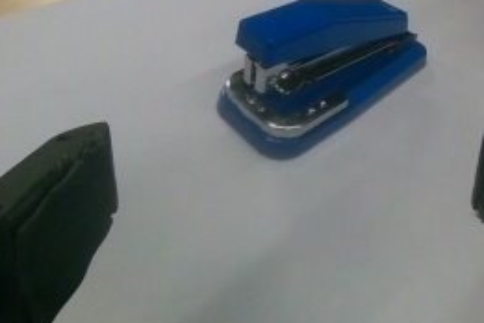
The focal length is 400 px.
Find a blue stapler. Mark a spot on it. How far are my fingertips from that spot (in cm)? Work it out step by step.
Where the fingertips would meet: at (288, 140), depth ≈ 11.4 cm
Blue stapler: at (316, 47), depth ≈ 18.8 cm
Forward = object depth − fingertip depth = 18.8 − 11.4 = 7.4 cm
Right of the fingertips ≈ 1.9 cm
Down from the fingertips ≈ -3.8 cm
Straight-line distance = √(forward² + right² + down²) = √(7.4² + 1.9² + (-3.8)²) = 8.5 cm
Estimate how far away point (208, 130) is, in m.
0.21
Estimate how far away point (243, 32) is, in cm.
17.7
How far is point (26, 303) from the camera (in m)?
0.06
